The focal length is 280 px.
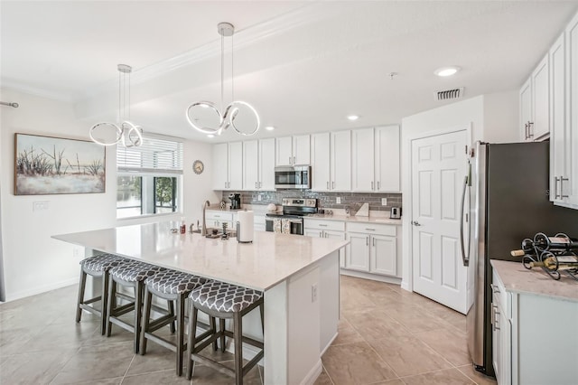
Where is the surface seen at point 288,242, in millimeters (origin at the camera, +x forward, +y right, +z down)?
(2527, -4, 450)

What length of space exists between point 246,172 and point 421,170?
3304 millimetres

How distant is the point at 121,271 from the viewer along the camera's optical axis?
8.09 feet

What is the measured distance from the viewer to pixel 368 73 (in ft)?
7.58

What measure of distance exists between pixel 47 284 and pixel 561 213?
5.34 m

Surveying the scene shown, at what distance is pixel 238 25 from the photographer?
1.98 metres

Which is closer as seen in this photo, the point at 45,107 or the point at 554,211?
the point at 554,211

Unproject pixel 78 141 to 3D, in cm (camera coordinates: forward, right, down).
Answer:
(386, -290, -70)

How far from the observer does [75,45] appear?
2273 millimetres

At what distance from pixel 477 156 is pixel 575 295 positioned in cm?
101

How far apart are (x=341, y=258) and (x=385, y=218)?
0.93 metres

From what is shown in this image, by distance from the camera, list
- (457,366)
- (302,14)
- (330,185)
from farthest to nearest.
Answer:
(330,185) → (457,366) → (302,14)

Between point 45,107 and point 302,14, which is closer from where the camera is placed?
point 302,14

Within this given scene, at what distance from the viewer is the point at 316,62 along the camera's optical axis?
208cm

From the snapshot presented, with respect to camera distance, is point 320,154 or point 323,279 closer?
point 323,279

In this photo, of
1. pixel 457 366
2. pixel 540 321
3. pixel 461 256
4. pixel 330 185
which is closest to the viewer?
pixel 540 321

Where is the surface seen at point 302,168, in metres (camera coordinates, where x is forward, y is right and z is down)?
(4.86, 0.24, -0.41)

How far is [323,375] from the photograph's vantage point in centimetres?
206

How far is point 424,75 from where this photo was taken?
2344 millimetres

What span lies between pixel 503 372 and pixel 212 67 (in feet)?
9.65

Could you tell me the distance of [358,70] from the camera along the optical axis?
2.25 m

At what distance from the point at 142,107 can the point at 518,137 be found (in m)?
3.93

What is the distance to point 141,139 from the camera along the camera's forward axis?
2746 mm
